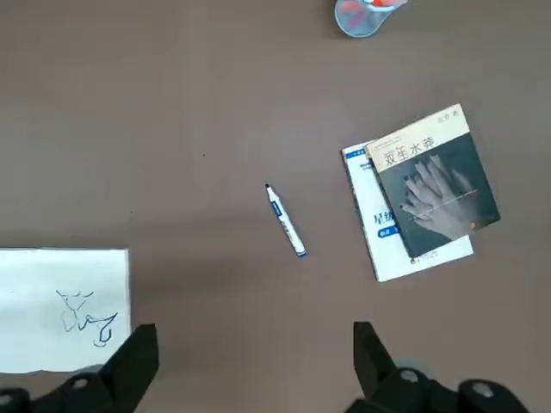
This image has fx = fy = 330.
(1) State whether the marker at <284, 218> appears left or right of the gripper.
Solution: right
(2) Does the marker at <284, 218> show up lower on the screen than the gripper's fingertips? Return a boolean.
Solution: false
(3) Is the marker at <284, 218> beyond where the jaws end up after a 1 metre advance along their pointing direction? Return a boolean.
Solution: false
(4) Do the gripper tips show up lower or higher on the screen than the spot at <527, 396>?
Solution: higher
